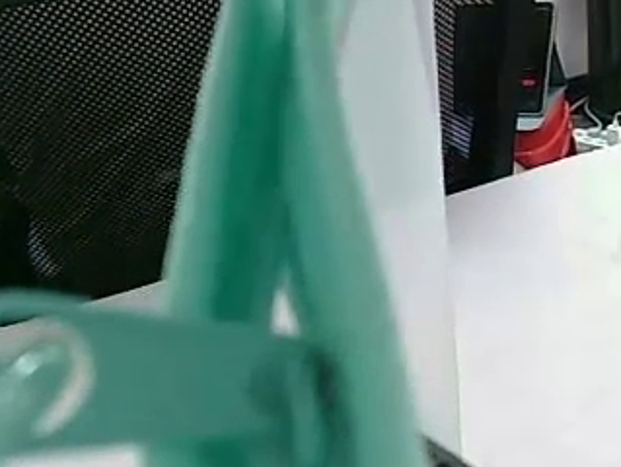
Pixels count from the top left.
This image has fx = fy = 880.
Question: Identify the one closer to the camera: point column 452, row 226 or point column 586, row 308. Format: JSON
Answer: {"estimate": "point column 586, row 308"}

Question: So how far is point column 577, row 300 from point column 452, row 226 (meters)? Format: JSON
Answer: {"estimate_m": 0.108}

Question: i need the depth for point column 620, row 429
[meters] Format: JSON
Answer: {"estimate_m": 0.328}

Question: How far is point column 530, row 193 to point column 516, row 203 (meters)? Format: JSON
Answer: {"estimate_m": 0.014}

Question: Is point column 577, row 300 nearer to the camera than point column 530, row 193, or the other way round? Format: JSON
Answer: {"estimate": "point column 577, row 300"}

